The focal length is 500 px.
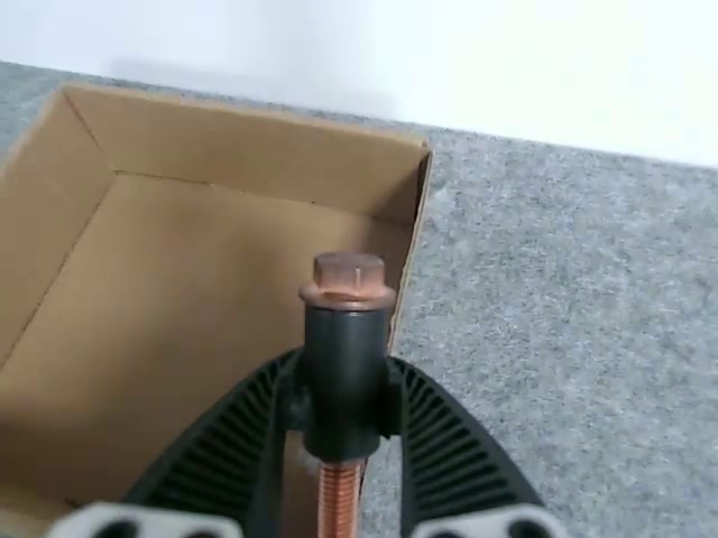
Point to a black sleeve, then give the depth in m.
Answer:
(340, 359), 0.106 m

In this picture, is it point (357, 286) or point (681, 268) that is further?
point (681, 268)

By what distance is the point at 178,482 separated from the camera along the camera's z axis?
7.9 cm

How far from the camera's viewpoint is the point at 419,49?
0.228 meters

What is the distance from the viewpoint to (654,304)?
212mm

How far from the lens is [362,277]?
0.104m

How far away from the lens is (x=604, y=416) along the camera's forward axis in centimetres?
19.1

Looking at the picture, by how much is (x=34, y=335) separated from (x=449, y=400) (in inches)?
7.63

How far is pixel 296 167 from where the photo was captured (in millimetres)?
217

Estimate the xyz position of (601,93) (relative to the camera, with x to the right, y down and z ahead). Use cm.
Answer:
(10.3, -7.9, 22.8)

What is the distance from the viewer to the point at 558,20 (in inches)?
8.01

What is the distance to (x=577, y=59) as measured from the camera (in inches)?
8.54

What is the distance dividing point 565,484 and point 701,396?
2.55 inches

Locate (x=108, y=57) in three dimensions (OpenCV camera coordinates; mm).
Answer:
(-140, -113, 271)

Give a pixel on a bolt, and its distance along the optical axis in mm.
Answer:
(349,280), 104 mm

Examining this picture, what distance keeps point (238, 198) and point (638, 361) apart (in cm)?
18.9

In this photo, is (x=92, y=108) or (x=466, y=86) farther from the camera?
(x=466, y=86)

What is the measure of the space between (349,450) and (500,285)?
0.128m

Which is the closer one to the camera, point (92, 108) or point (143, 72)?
point (92, 108)
